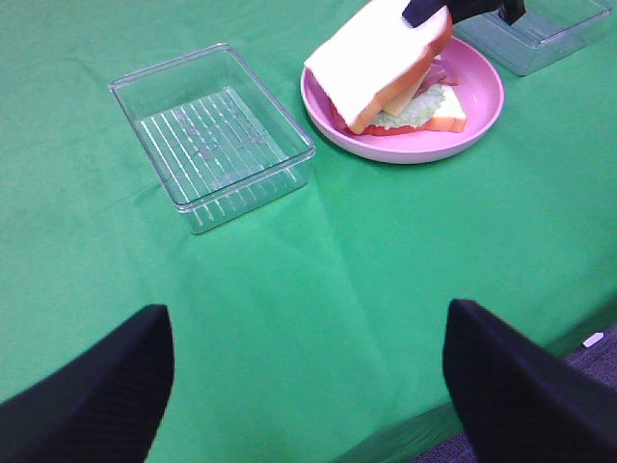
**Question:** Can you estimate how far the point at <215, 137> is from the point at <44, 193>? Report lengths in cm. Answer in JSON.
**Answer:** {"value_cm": 17.1}

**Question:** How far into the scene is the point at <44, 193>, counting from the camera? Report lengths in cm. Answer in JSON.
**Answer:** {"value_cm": 45.9}

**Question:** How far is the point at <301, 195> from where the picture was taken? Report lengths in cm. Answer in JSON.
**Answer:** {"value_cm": 45.2}

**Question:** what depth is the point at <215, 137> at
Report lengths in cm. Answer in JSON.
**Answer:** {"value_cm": 50.0}

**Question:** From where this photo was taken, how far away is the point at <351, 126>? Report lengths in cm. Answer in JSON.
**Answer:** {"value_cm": 46.1}

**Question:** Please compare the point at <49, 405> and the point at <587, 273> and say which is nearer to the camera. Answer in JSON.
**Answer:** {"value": "point at <49, 405>"}

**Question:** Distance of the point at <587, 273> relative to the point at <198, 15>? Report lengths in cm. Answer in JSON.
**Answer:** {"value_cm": 55.0}

